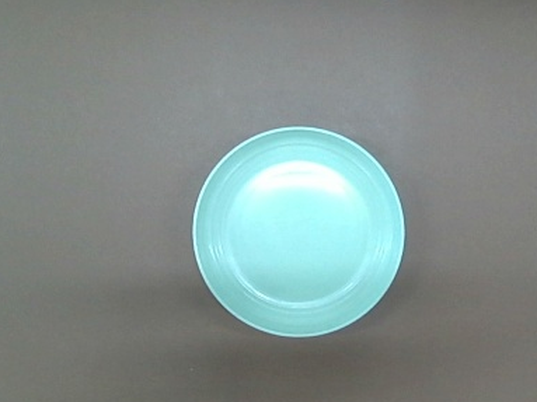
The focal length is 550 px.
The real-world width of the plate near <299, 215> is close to 19.7 cm.
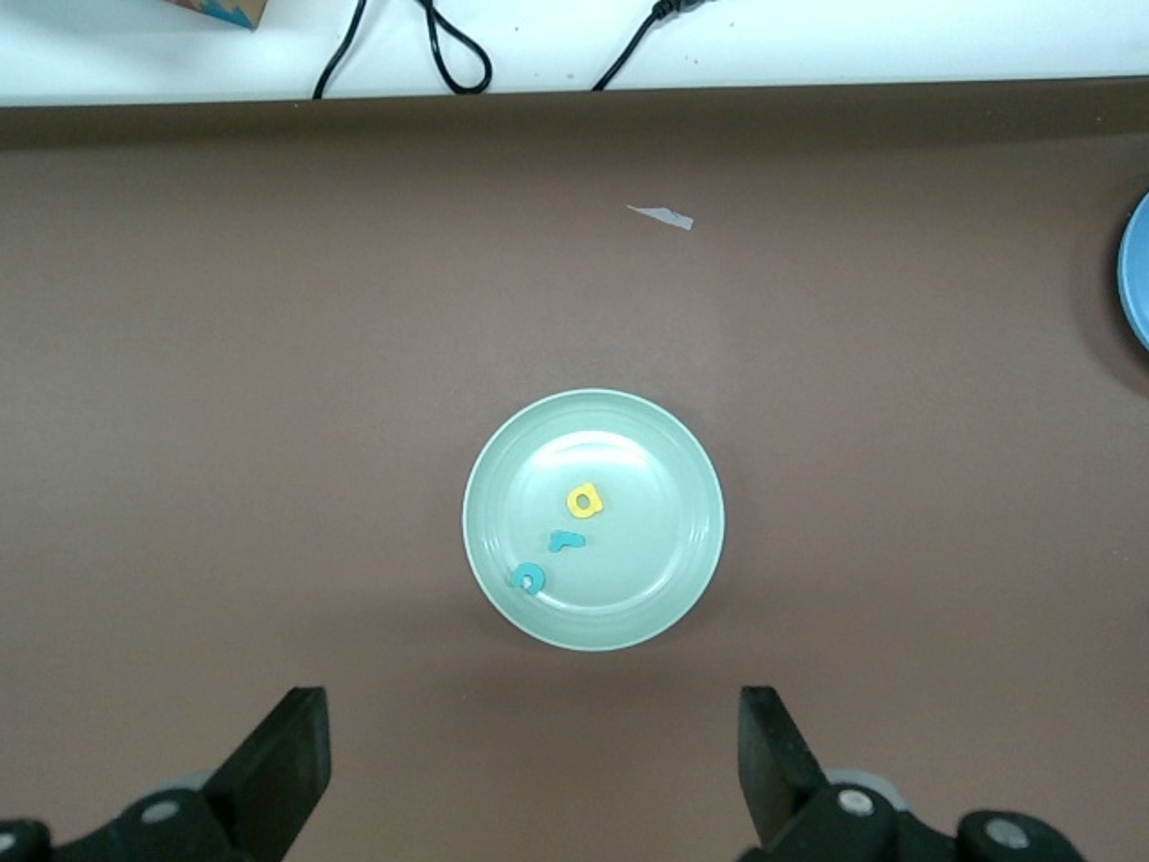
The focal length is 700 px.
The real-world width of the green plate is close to 19.6 cm.
